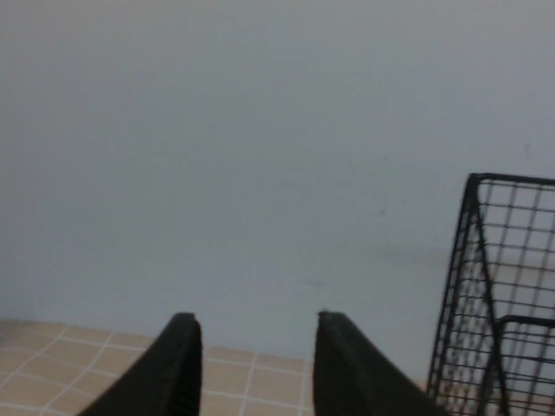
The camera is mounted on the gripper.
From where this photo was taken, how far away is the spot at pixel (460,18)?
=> 436 millimeters
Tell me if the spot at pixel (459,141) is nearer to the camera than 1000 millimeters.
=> yep
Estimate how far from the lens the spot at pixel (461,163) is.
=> 471 millimeters
